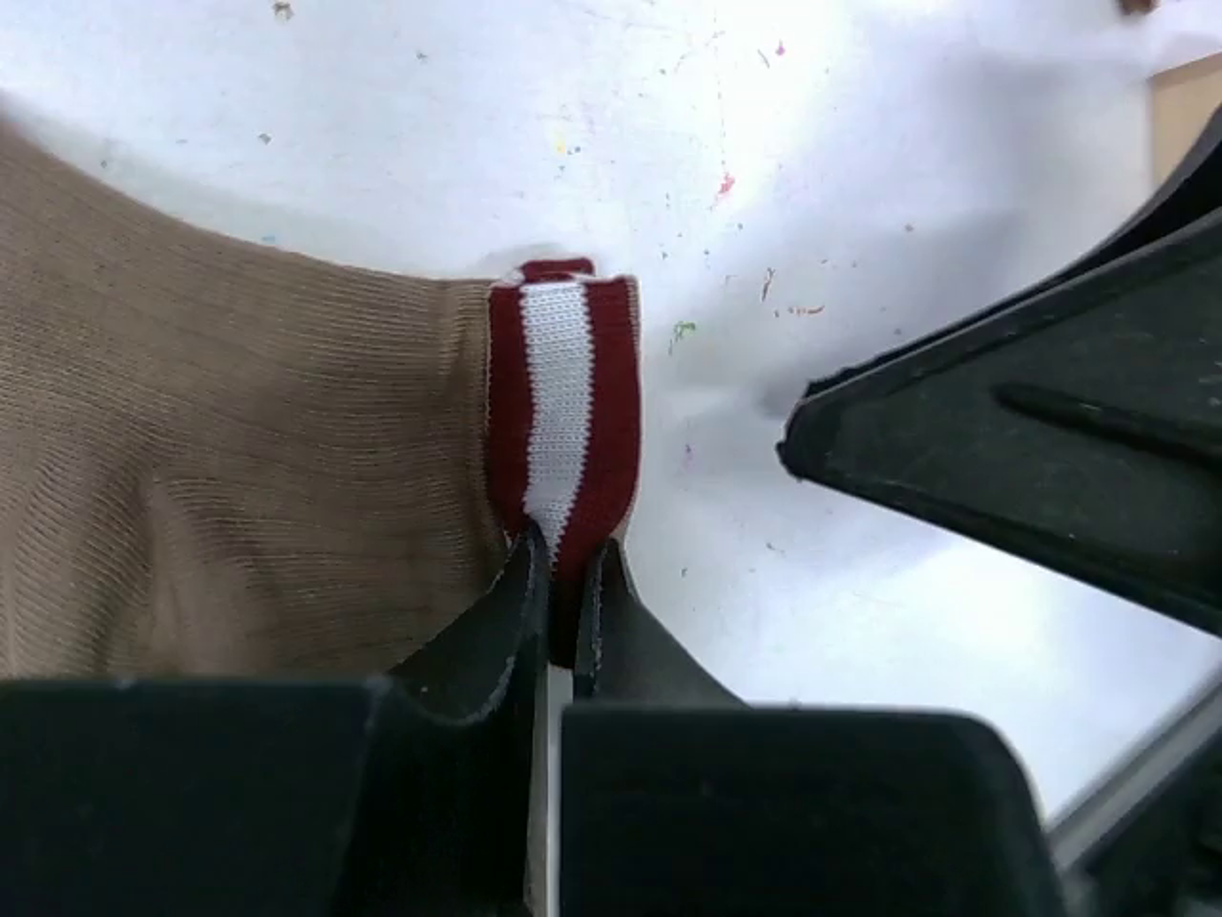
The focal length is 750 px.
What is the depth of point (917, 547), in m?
0.239
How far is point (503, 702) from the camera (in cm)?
7.0
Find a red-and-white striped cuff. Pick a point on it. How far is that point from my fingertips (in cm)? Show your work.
Where the fingertips would meet: pixel (578, 552), depth: about 14.9 cm
Red-and-white striped cuff: pixel (562, 325), depth: about 14.2 cm
Ahead = object depth - fingertip depth = 14.2 - 14.9 = -0.7 cm
Right of the fingertips: about -0.3 cm
Down from the fingertips: about -4.4 cm
Distance = sqrt(ahead^2 + right^2 + down^2) = sqrt((-0.7)^2 + (-0.3)^2 + (-4.4)^2) = 4.5 cm
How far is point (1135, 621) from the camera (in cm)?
32.9
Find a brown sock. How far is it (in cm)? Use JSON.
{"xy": [243, 425], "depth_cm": 12.7}
